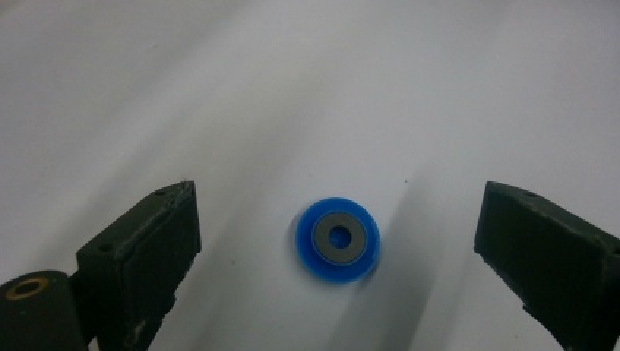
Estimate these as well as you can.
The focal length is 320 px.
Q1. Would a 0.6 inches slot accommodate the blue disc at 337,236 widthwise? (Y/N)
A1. N

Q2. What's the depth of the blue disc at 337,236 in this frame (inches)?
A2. 4.4 inches

